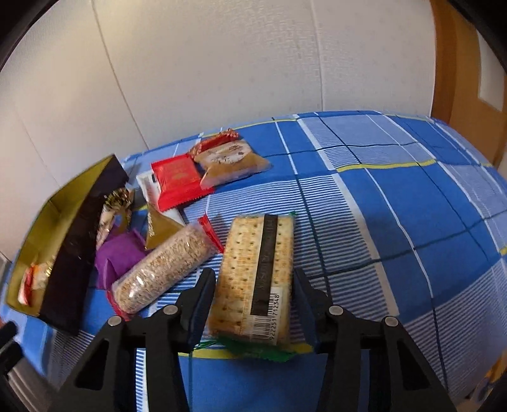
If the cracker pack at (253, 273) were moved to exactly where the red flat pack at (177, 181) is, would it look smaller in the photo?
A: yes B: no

A

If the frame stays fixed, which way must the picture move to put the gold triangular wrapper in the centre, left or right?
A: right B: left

A

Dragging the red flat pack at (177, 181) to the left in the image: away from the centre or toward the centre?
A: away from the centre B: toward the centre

A

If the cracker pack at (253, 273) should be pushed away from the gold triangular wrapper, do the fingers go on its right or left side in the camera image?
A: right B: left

B

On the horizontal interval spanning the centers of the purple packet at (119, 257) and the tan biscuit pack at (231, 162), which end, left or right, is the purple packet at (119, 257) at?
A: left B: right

A

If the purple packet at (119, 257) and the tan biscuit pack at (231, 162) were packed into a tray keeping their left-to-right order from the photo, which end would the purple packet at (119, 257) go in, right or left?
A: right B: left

B

